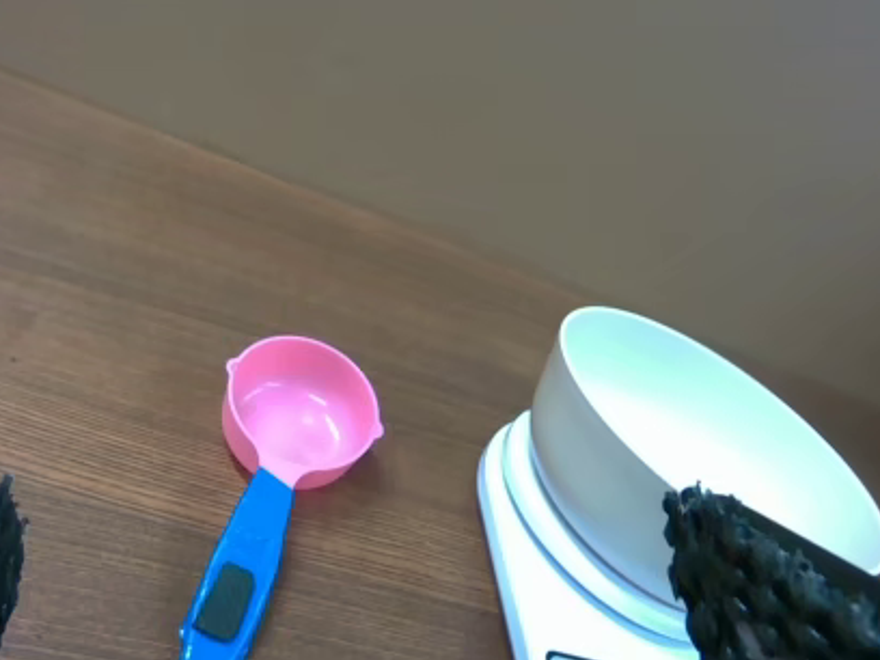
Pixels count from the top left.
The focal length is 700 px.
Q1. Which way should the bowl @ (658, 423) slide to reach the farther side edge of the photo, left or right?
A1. Left

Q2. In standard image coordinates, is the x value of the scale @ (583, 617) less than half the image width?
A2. No

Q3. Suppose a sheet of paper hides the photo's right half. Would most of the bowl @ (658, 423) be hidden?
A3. Yes

